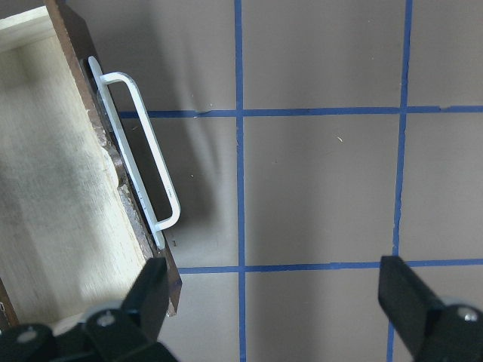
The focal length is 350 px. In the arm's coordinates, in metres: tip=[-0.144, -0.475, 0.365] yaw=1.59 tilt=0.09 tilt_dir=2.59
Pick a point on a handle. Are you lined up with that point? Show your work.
Handle: at (103, 79)
Where the gripper would land: (248, 174)
Gap right in the picture ≈ -0.147 m
Gap up in the picture ≈ 0.115 m
Picture right, in the arm's axes = (cos(yaw), sin(yaw)) = (cos(1.59), sin(1.59)) = (-0.019, 1.000)
Picture up, in the arm's axes = (-sin(yaw), cos(yaw)) = (-1.000, -0.019)
Move = gap right × picture right + gap up × picture up = -0.147 × (-0.019, 1.000) + 0.115 × (-1.000, -0.019) = (-0.112, -0.149) m
New position = tip + move = (-0.144, -0.475) + (-0.112, -0.149) = (-0.256, -0.624) m
Length of the move = √((-0.112)² + (-0.149)²) = 0.186 m
Lined up (within 0.02 m)? 0.186 ≥ 0.02, so no
